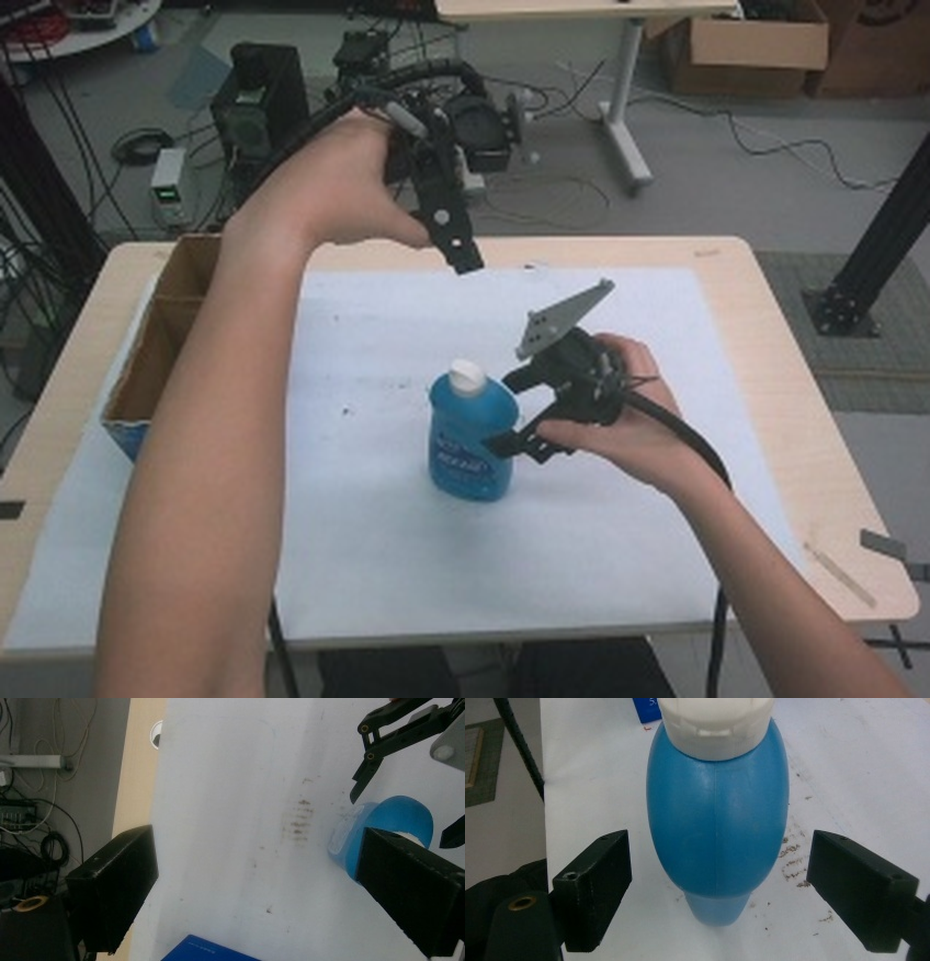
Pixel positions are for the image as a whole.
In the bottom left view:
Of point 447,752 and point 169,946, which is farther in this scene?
point 169,946

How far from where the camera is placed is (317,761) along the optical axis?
13.82 inches

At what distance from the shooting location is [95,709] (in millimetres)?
1273

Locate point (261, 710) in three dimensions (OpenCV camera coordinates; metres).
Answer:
(0.045, -0.186, 0.370)

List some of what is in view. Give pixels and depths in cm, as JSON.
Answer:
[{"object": "bottle", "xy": [395, 815], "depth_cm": 19.0}]

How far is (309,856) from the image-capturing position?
36.0 cm

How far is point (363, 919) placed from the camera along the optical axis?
1.127 ft

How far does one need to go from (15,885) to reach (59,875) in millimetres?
213

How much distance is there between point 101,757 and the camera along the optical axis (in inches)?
50.02

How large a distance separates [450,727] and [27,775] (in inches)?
74.22

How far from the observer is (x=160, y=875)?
0.433 meters

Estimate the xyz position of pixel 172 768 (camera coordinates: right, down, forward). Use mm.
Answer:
(-105, -107, 416)

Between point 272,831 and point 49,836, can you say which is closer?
point 272,831

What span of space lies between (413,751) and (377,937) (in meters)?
0.264

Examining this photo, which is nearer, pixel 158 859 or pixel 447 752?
pixel 447 752

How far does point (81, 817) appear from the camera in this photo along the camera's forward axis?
1.321 metres

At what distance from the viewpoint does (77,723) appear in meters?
1.308

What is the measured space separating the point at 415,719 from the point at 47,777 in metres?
1.727
